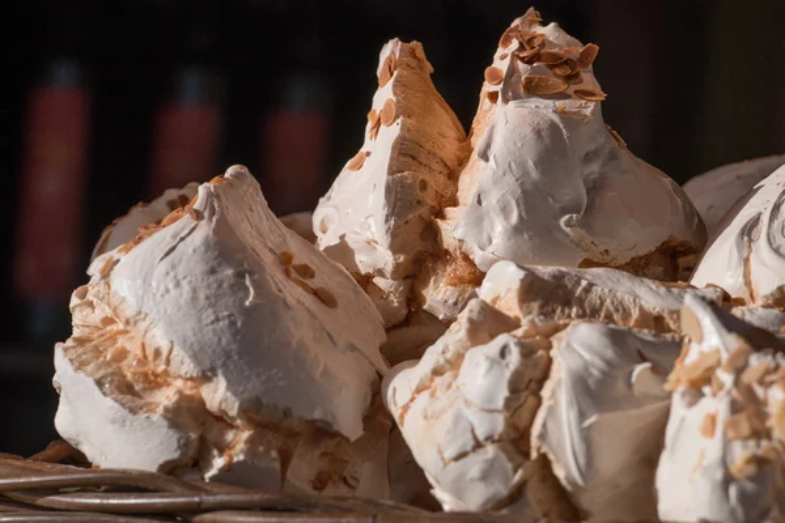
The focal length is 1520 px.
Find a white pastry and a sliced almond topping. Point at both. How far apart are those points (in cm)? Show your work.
White pastry: pixel (223, 349), depth ≈ 47.3 cm
Sliced almond topping: pixel (543, 85), depth ≈ 54.5 cm
Difference in the image plane ≈ 14.0 cm
Depth difference = 54.5 − 47.3 = 7.2 cm
Straight-line distance = √(difference in the image plane² + depth difference²) = √(14.0² + 7.2²) = 15.7 cm
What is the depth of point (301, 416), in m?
0.472
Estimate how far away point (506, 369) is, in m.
0.442
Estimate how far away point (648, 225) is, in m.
0.534
